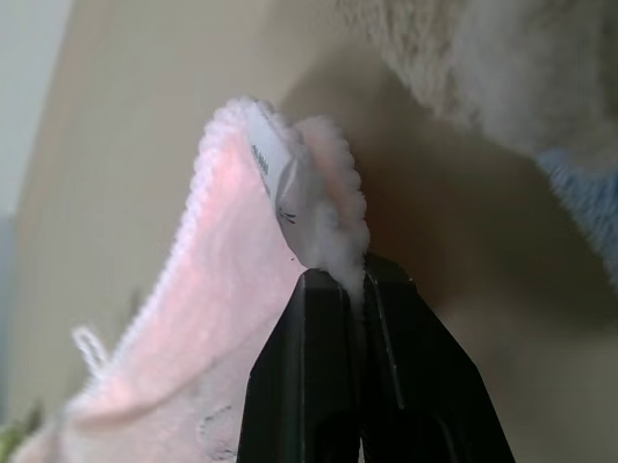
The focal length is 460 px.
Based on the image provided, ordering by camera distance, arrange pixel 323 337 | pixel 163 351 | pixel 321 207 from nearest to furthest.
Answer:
pixel 323 337 < pixel 321 207 < pixel 163 351

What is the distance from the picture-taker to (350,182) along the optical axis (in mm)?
101

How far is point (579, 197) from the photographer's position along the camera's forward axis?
81 millimetres

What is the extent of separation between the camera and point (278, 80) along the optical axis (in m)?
0.168

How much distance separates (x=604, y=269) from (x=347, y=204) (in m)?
0.049

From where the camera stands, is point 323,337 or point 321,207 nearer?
point 323,337

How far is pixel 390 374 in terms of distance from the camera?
0.064 m

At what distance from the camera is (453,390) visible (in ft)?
0.206

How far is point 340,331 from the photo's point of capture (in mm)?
69

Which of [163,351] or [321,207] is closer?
[321,207]

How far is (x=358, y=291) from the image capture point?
8.0 centimetres

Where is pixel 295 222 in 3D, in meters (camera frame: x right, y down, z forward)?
(-0.003, -0.002, 0.099)

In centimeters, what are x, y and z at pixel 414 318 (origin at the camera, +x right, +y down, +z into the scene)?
(1.6, 1.3, 7.1)

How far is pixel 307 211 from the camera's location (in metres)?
0.097

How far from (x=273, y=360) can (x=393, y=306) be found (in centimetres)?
2.0

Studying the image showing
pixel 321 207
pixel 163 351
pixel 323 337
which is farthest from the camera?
pixel 163 351

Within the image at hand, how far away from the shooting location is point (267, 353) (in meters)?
0.070

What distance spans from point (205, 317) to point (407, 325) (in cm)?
10.5

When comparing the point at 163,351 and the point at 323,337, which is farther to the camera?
the point at 163,351

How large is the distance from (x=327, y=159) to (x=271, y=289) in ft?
0.146

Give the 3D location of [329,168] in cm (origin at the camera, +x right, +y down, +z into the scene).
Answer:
(0.5, -1.4, 10.4)

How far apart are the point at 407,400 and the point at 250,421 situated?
2.1cm

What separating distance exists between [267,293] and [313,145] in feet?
0.154
